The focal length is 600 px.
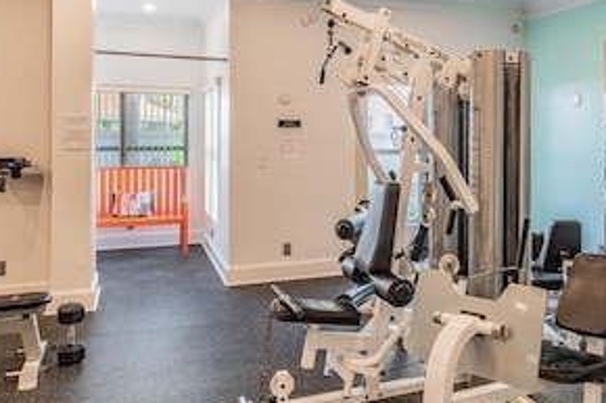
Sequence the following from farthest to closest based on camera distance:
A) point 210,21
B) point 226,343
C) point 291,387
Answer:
point 210,21, point 226,343, point 291,387

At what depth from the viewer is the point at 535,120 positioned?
6.23 metres

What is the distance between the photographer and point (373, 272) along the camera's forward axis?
3.23m

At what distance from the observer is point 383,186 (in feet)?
10.7

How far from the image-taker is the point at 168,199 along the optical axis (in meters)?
7.65

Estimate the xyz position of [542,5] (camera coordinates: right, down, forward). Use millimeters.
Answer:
(2567, -2102, 5926)

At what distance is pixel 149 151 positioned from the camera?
7829 millimetres

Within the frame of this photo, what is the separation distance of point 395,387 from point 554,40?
427 cm

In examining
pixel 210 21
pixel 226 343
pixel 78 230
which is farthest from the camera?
pixel 210 21

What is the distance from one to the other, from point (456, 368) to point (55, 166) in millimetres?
4018

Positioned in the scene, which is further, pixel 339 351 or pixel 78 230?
pixel 78 230

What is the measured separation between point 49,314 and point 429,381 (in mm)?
3990

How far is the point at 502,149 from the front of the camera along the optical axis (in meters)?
3.34

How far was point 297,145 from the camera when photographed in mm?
5725

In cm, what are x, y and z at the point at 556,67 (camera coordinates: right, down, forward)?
(265, -139, 580)

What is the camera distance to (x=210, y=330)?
448 cm

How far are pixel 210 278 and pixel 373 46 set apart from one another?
3.47 meters

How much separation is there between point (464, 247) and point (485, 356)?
6.05 ft

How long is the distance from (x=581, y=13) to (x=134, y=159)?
17.9 ft

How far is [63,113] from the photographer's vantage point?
4.96 metres

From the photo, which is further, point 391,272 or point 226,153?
point 226,153

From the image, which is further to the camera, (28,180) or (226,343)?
(28,180)

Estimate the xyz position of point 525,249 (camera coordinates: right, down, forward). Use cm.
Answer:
(132, 29, 342)
